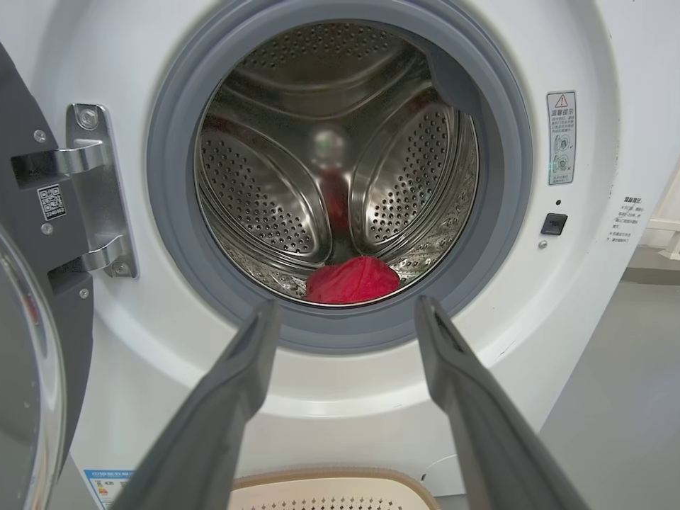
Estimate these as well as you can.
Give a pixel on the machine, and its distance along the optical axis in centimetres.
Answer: (613, 43), 21.9 cm
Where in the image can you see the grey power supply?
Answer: not in view
